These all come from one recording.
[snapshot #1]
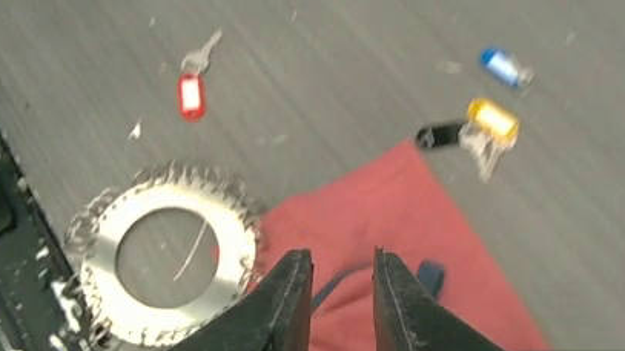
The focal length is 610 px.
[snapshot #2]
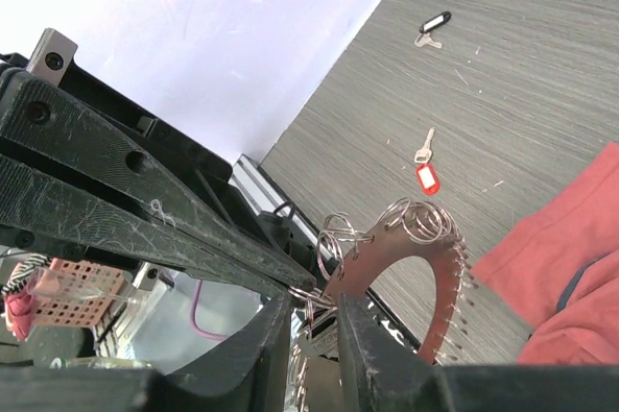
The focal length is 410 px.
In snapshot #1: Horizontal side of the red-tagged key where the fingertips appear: right
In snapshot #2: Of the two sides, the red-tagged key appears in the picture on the right.
